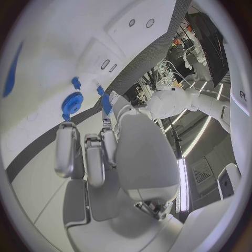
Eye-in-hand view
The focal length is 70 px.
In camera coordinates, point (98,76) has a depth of seventeen centimetres.
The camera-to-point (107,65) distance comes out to fourteen centimetres.
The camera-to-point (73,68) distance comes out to nine centimetres.
